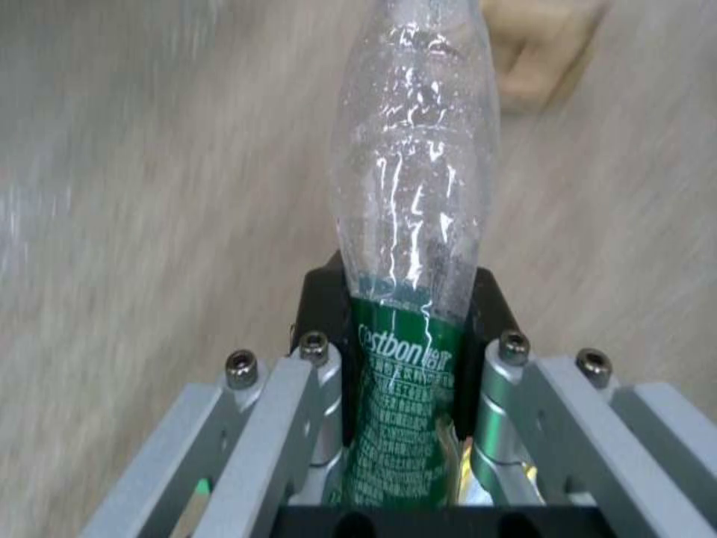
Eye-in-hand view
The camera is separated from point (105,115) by 13.1 inches.
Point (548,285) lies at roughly 13.2 inches from the camera.
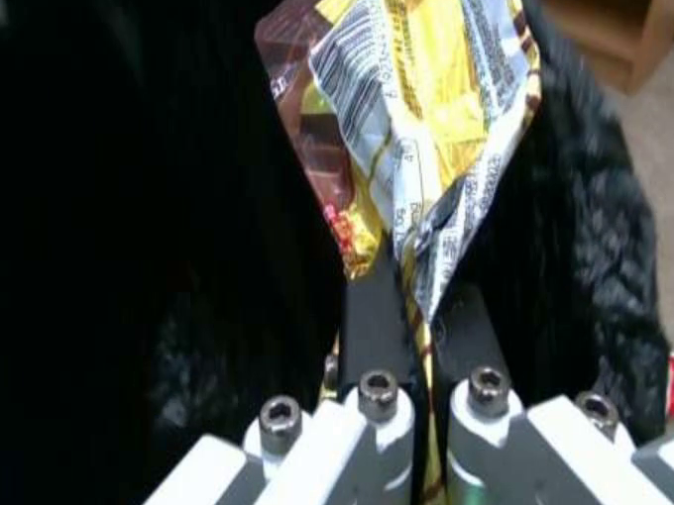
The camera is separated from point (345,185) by 5.7 inches.
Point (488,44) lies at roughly 4.7 inches from the camera.
